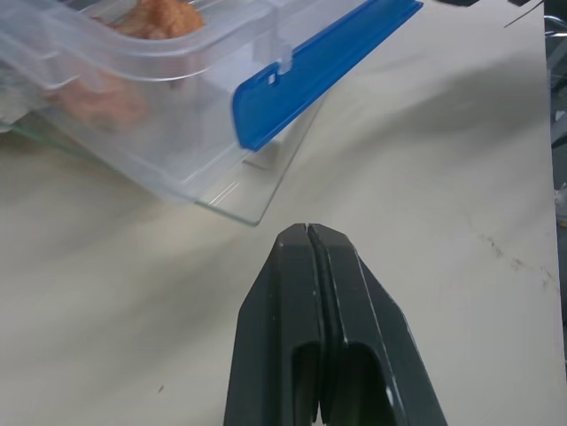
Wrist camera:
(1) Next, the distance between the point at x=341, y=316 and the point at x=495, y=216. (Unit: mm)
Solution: Somewhere around 162 mm.
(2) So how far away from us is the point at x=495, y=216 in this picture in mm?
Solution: Around 185 mm.
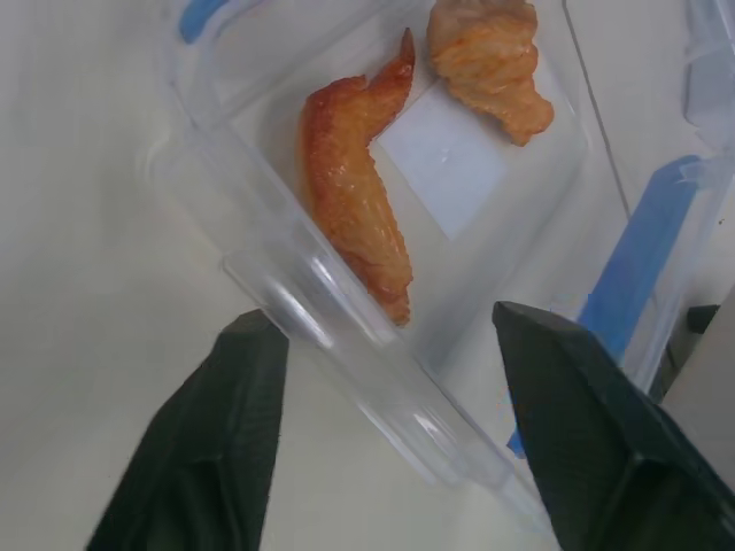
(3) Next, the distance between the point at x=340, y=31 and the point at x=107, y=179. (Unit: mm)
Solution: Somewhere around 83 mm.
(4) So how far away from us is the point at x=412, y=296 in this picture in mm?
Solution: Around 154 mm.
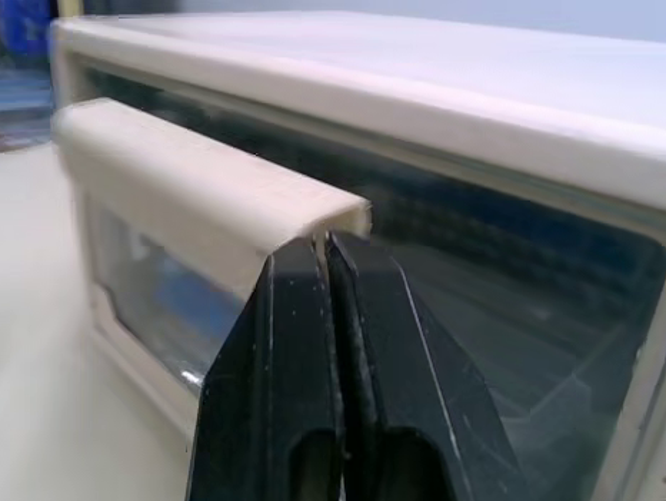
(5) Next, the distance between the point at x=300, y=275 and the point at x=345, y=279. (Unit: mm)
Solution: Somewhere around 6 mm.
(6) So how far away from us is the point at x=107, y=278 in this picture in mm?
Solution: Around 284 mm.
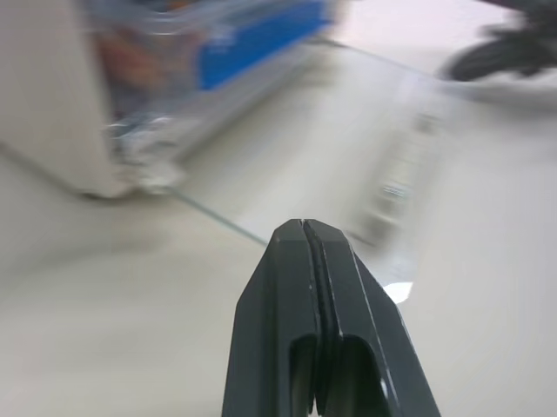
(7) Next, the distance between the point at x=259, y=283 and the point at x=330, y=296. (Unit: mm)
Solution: Somewhere around 15 mm.
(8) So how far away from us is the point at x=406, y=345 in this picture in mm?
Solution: Around 58 mm.
